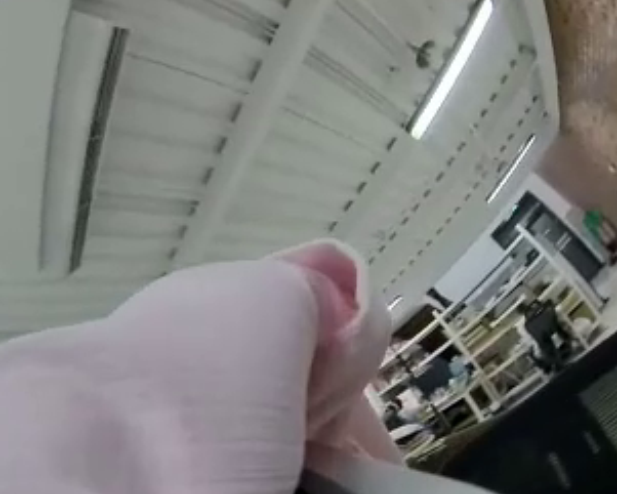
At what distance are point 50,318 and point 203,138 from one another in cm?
195.6

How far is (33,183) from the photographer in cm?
97.2

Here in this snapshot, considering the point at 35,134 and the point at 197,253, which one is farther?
the point at 197,253

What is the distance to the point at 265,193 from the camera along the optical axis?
8.196 feet

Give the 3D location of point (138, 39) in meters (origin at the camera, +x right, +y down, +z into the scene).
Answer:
(-0.713, -1.021, 1.173)

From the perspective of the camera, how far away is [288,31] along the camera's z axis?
62.36 inches

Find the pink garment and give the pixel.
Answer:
(130, 451)

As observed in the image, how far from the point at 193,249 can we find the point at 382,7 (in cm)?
216.6

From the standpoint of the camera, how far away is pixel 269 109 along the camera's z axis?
1.73 metres

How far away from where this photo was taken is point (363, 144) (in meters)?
2.83

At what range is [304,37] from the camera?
155.9 cm

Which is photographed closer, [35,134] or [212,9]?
[35,134]

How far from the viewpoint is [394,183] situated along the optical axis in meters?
3.25

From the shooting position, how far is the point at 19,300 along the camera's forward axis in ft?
5.19

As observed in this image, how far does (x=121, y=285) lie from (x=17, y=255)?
111.3 cm

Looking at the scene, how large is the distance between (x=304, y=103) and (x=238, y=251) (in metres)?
1.38

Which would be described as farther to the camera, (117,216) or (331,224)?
(331,224)

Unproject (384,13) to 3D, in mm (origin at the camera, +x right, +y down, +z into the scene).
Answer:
(635, -1567, 1995)
